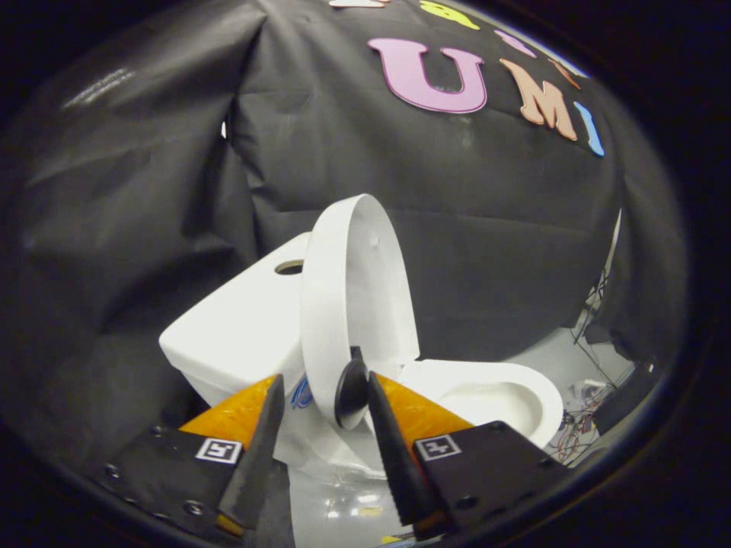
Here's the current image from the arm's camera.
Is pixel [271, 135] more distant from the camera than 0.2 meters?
Yes
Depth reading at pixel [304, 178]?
0.54 meters
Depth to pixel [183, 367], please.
0.14 meters
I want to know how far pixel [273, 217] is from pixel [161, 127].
0.37 meters
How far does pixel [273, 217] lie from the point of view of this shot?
0.55 meters
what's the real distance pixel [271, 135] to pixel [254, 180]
0.14 meters
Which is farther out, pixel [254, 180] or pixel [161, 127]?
Pixel [254, 180]
